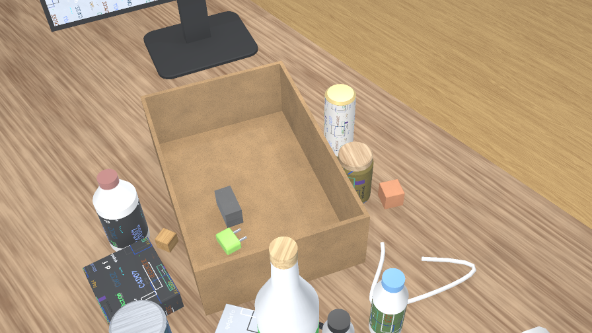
Is the bottle near [286, 294] nearer the camera than the box near [132, 279], or is it the reverse?
Answer:
the bottle
From the bottle near [286, 294], how far is the box near [132, 279]? No need to be exact.
Answer:
~34 centimeters
Compute the norm of the vector from the cube near [391, 193] to the spot at pixel [144, 52]. No need to be exact.
Answer:
~65 centimeters
At what distance from the camera does the cube near [391, 193] appear? No need to be exact.
Answer:
~105 centimeters
Work out which of the spot at pixel [272, 46] and the spot at pixel [260, 76] is closer to the camera.
Answer:
the spot at pixel [260, 76]
How far is the spot at pixel [110, 211] from me, looking through this camera? No need to be exact.
Answer:
~94 centimeters
